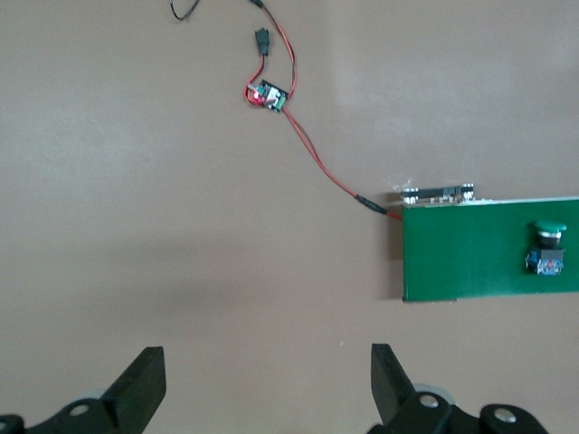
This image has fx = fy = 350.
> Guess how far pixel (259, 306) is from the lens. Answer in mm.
Close to 628 millimeters.
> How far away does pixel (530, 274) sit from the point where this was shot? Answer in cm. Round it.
Somewhere near 53 centimeters.
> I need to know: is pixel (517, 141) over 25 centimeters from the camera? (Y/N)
Y
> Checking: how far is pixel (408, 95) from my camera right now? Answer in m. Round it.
It's about 0.57 meters away.
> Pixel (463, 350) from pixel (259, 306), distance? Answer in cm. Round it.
Best guess: 38 centimeters.
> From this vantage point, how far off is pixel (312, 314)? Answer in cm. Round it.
63 centimeters from the camera.
